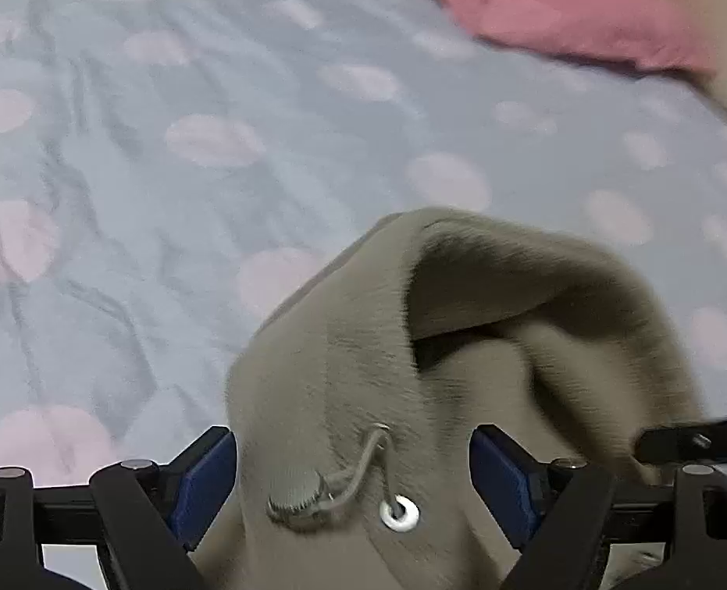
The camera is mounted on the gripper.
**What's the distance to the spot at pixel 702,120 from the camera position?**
78.2 centimeters

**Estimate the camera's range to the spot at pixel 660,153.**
63.1 centimeters

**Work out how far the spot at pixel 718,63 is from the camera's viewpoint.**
83.1 centimeters

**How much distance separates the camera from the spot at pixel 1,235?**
29.4 centimeters

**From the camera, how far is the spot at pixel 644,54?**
77.1 centimeters

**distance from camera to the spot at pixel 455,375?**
25.7 centimeters

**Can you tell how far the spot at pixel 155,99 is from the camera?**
41.7 centimeters

